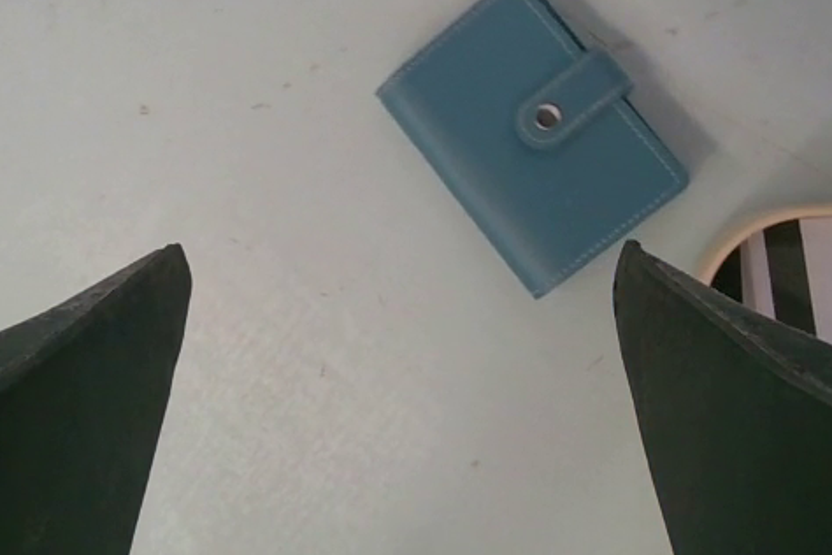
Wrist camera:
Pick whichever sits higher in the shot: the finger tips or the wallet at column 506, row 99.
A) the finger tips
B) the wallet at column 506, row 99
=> B) the wallet at column 506, row 99
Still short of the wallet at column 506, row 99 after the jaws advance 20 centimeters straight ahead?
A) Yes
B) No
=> B) No
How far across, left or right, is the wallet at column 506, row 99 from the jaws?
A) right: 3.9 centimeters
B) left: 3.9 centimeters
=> A) right: 3.9 centimeters
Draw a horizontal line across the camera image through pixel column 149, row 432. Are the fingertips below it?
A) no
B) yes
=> A) no
